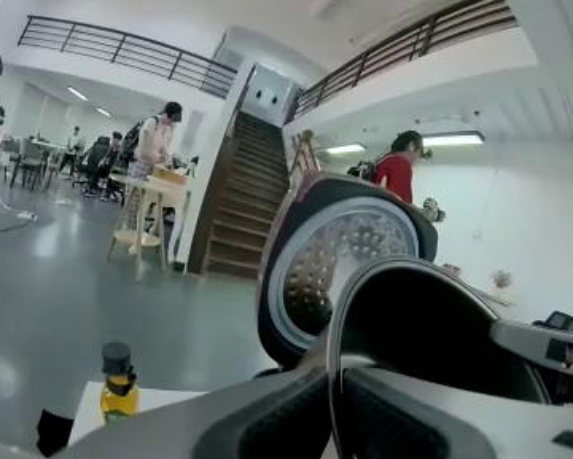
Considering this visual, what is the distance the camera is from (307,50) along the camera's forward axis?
16.827ft

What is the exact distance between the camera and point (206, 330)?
1.484 m

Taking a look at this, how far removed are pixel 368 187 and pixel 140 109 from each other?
576.8cm

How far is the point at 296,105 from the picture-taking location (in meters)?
5.456

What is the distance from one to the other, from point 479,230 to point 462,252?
324mm

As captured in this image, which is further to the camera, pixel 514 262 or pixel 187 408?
pixel 514 262

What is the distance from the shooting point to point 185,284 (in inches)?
79.03

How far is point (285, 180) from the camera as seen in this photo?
410.9 centimetres

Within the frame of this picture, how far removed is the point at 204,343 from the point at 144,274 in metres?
0.947

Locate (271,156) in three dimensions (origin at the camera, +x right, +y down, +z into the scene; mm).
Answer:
(-297, -1339, 4440)

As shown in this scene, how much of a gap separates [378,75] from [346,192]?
313.1 cm

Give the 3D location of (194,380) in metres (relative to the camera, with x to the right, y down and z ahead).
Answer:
(-0.479, 0.727, 1.054)

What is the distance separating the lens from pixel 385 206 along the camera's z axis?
281mm

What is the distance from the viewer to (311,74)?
5.366 m

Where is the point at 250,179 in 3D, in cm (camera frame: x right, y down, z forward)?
(-54.3, -75.2, 364.1)

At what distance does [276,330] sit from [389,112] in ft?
9.977

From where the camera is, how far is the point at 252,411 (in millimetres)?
63

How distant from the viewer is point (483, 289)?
1.877 meters

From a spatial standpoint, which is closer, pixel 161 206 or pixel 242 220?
pixel 161 206

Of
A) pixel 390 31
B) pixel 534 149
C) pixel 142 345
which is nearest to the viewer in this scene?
pixel 142 345

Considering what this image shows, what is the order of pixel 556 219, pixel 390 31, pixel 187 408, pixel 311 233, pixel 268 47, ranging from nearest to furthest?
pixel 187 408
pixel 311 233
pixel 556 219
pixel 390 31
pixel 268 47

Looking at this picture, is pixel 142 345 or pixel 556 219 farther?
pixel 556 219

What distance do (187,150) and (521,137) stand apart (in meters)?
5.479
